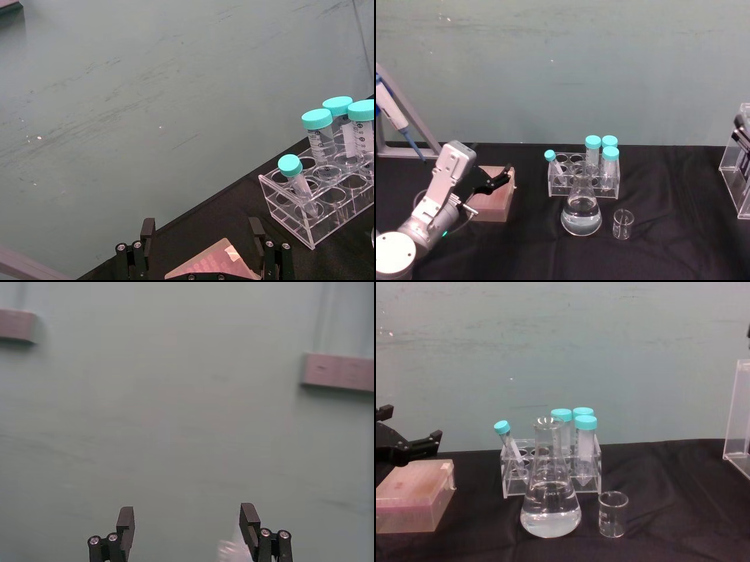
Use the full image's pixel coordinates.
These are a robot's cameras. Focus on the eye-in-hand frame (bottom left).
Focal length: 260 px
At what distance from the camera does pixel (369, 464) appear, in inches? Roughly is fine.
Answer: roughly 28 inches
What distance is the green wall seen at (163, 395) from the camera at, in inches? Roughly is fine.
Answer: roughly 30 inches
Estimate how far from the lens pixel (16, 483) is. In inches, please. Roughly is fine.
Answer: roughly 32 inches
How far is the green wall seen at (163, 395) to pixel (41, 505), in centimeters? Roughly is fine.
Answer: roughly 52 centimeters
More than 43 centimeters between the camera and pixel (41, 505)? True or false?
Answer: true
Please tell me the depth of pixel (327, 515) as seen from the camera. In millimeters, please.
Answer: roughly 713 millimeters
